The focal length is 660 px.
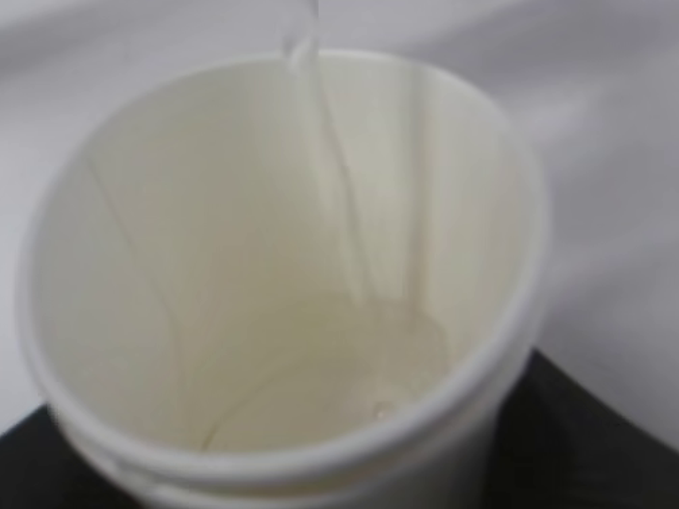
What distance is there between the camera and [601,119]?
0.24 m

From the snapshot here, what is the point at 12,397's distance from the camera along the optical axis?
0.21m

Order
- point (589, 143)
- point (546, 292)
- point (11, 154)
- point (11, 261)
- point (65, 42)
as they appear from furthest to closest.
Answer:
point (65, 42), point (11, 154), point (11, 261), point (589, 143), point (546, 292)

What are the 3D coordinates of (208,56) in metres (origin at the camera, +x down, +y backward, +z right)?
(-0.102, -0.335, -0.068)

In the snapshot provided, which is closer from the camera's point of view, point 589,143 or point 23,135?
point 589,143

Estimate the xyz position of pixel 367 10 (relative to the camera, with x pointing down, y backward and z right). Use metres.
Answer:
(-0.123, -0.327, 0.014)

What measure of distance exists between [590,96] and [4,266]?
23.3 cm

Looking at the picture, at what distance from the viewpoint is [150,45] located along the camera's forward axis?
0.36 metres

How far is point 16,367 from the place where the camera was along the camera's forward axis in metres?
0.22

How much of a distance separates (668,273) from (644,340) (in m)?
0.02

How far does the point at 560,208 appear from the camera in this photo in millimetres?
214

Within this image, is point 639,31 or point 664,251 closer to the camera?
point 664,251

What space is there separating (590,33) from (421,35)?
0.07 metres

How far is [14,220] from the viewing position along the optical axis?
10.92 inches

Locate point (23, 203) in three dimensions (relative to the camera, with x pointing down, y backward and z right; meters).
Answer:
(-0.022, -0.285, -0.137)

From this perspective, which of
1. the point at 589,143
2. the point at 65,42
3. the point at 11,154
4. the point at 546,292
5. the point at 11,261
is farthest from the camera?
the point at 65,42

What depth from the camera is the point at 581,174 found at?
0.726ft

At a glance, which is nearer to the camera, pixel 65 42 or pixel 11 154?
pixel 11 154

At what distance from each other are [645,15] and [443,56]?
0.270 ft

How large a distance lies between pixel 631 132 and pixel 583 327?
83 mm

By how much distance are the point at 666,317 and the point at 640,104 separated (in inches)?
3.61

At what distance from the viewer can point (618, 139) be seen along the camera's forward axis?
0.23m

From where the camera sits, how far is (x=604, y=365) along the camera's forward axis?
176 mm
